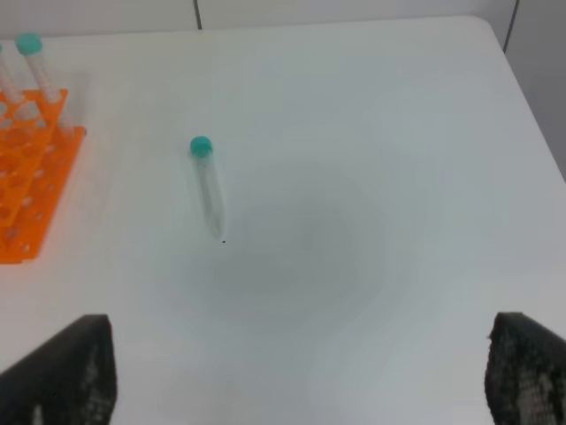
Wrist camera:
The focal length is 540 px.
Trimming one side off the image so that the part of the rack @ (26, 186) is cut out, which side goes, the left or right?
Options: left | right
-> left
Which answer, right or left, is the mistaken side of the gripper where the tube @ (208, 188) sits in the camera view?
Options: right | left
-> right
